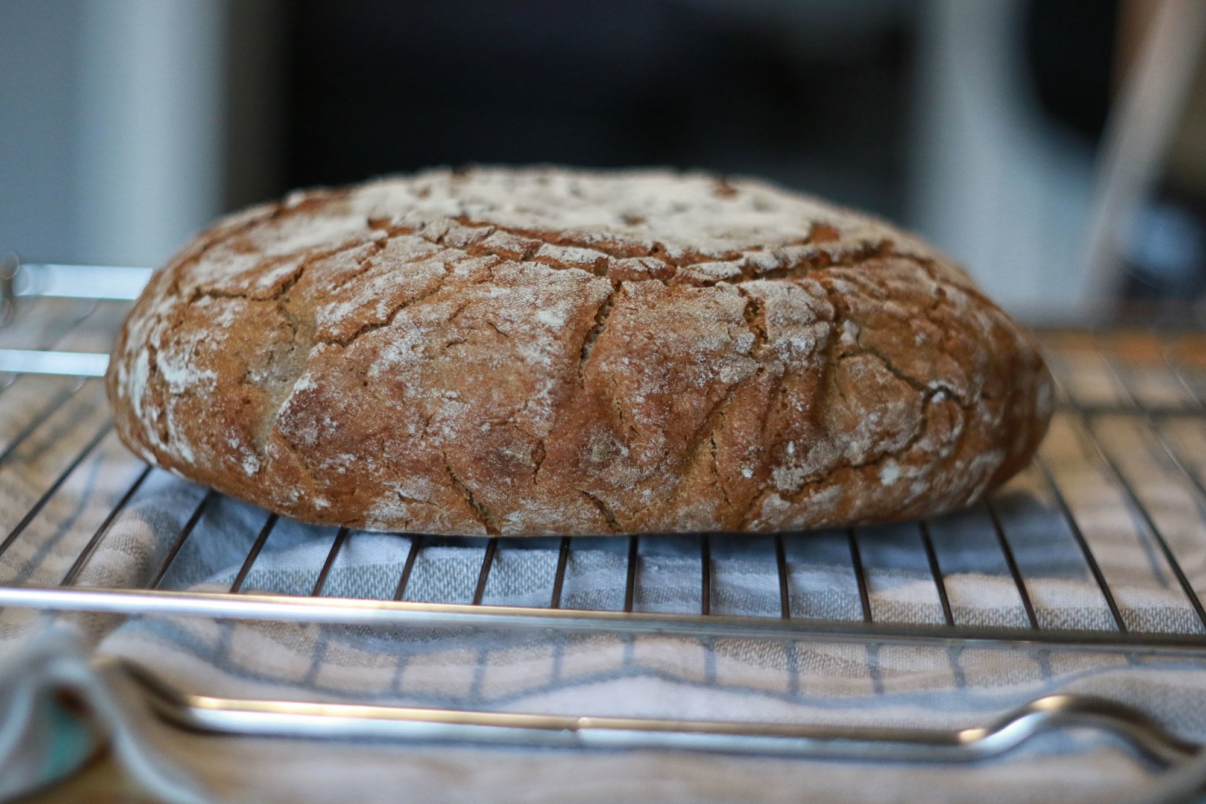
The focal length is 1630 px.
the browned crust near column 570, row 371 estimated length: 27.0cm
